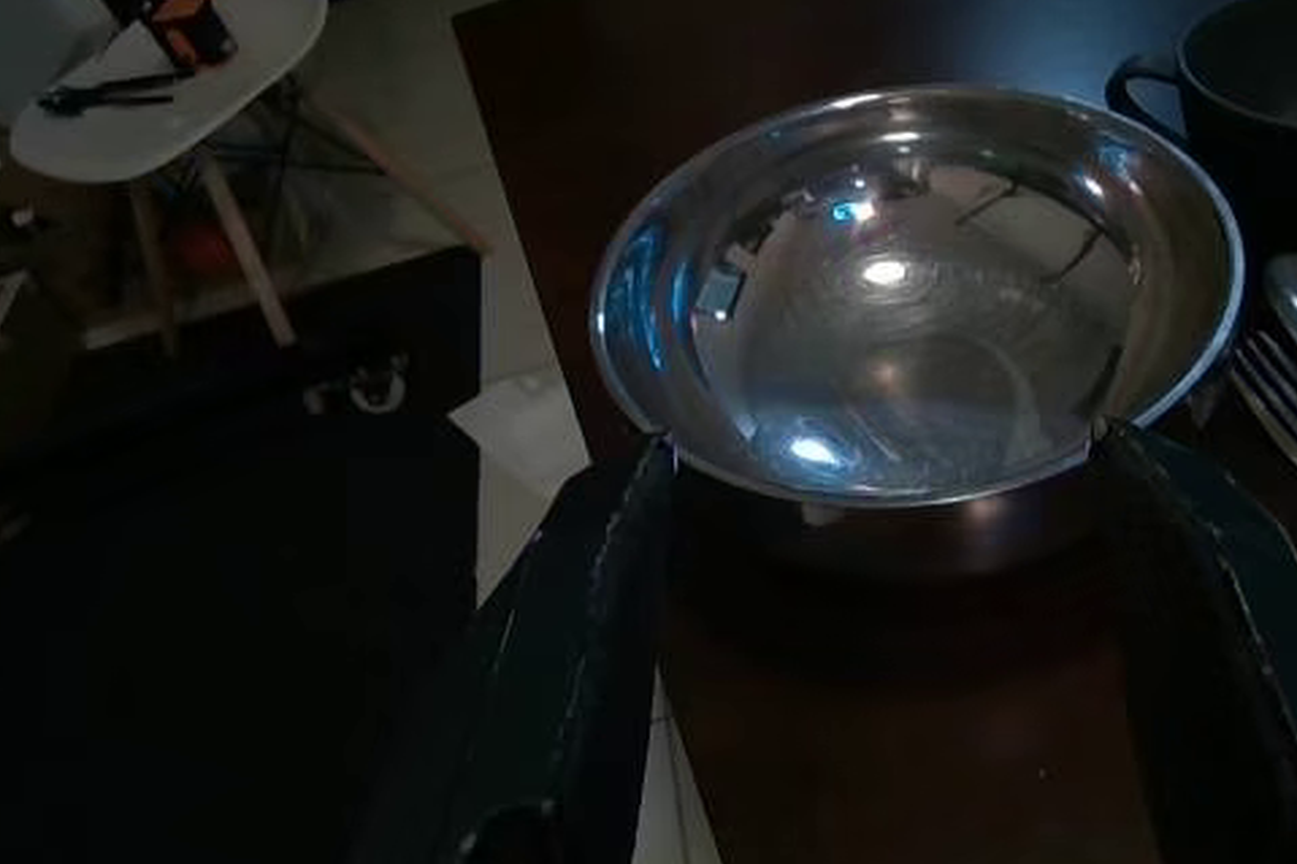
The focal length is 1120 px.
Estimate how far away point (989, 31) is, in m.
0.534
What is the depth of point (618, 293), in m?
0.333
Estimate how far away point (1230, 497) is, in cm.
8.9
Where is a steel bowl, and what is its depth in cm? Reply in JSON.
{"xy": [884, 301], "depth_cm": 36.7}
